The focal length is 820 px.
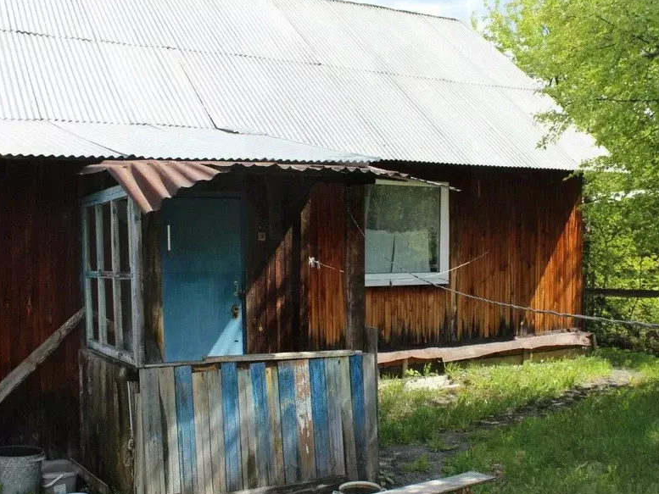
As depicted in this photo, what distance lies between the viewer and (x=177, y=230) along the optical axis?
7.50 metres

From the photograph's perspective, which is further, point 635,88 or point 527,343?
point 527,343

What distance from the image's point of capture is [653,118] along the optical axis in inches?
305

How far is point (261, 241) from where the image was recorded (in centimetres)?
784

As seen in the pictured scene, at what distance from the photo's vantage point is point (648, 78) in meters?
7.74

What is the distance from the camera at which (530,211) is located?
1176 centimetres

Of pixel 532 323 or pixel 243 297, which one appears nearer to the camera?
pixel 243 297

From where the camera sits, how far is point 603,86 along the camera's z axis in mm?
8395

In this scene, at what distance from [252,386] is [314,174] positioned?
1.63 m

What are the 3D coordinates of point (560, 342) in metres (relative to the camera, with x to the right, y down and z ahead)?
(3.39, 1.41, 11.89)

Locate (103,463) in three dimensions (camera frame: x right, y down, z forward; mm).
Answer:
(-1700, 1633, 6231)

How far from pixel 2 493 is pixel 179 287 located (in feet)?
7.46

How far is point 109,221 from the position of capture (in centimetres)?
644

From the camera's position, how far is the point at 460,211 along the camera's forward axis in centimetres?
1098

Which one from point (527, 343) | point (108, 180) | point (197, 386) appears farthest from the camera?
point (527, 343)

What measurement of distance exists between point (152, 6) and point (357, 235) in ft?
19.5

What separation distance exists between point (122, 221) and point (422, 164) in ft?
16.4

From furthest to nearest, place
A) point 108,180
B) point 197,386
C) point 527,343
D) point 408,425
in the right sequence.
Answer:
point 527,343 → point 408,425 → point 108,180 → point 197,386

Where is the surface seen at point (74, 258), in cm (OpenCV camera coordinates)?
(-220, 10, 715)

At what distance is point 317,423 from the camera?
5.94 meters

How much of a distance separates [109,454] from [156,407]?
96 cm

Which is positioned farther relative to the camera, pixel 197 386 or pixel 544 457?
pixel 544 457

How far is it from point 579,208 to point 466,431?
14.1 ft
